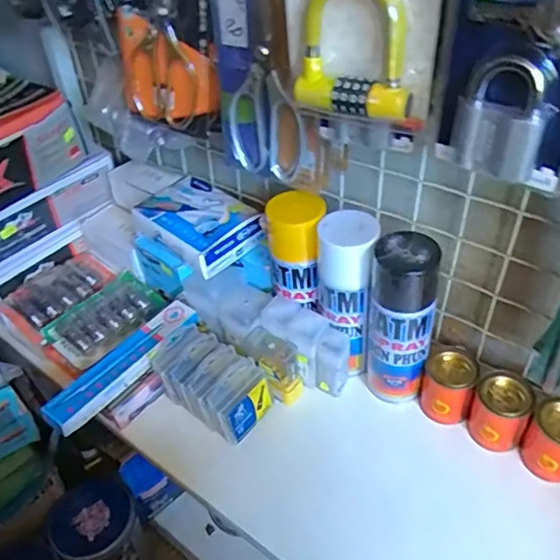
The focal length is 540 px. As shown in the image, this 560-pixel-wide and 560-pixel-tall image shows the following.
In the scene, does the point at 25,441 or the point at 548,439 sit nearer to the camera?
the point at 548,439

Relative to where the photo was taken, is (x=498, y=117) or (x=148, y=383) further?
(x=148, y=383)

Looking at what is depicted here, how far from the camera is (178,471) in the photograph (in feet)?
1.994

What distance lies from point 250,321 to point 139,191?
29.4 centimetres

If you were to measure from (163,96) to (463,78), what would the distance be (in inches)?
15.30

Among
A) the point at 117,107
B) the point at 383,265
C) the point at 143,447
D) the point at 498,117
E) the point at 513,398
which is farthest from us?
the point at 117,107

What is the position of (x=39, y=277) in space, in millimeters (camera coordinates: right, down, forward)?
(-329, -3, 744)

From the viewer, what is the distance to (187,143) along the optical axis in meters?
0.706

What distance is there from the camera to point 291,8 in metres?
0.390

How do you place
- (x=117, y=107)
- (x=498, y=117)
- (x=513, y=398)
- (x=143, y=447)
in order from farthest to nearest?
(x=117, y=107)
(x=143, y=447)
(x=513, y=398)
(x=498, y=117)

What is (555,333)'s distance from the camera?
45.9cm

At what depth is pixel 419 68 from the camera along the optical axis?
36.7 cm

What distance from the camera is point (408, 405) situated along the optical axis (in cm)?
62.4

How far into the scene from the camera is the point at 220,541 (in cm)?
82.6

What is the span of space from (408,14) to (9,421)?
60.0cm

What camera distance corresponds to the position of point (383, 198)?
598mm

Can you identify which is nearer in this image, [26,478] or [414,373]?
[414,373]

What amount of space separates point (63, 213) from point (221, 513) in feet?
1.480

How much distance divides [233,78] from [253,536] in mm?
484

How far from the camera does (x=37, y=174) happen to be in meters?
0.690

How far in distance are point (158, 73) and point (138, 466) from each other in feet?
1.709

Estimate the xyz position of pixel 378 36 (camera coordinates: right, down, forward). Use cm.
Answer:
(6.7, -16.5, 36.9)

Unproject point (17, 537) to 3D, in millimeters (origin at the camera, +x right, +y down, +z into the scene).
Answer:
(-358, 351, 742)
